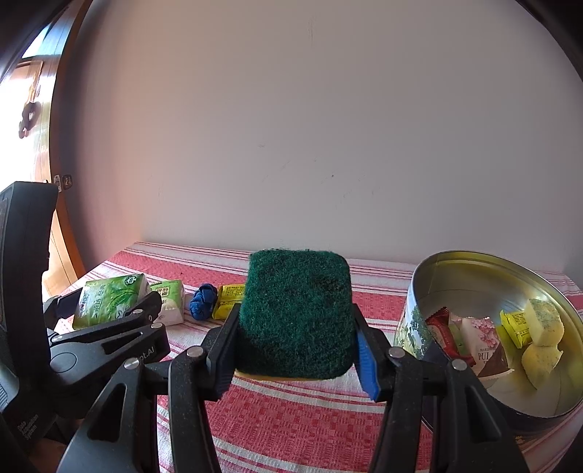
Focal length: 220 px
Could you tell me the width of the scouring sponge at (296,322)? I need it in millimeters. Approximately 52 millimeters.
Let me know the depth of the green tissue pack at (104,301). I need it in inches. 5.0 inches or so.
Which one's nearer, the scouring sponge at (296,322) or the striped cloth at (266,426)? The scouring sponge is the nearer one.
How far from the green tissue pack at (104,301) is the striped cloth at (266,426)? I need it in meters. They're about 0.158 meters apart.
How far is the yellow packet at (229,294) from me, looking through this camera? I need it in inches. I'd say 10.0 inches.
